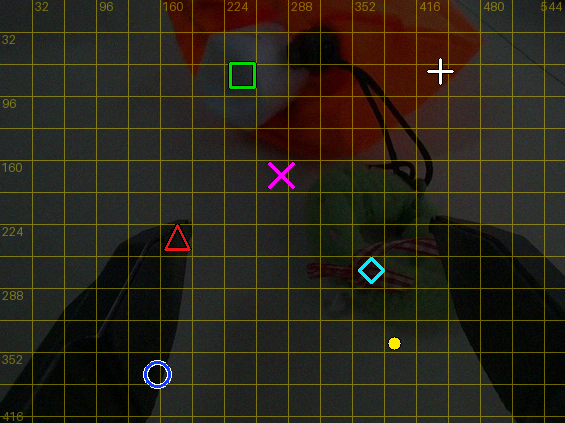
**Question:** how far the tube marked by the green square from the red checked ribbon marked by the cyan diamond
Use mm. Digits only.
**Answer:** 93

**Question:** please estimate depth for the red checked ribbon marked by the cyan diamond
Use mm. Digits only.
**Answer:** 123

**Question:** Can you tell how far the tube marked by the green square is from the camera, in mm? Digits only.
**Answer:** 145

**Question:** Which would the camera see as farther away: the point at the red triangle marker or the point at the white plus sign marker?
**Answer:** point at the white plus sign marker

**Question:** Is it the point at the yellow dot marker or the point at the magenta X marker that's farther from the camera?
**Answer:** point at the magenta X marker

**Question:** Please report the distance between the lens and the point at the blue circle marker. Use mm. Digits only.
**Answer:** 73

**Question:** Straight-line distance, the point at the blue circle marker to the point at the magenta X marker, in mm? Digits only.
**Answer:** 111

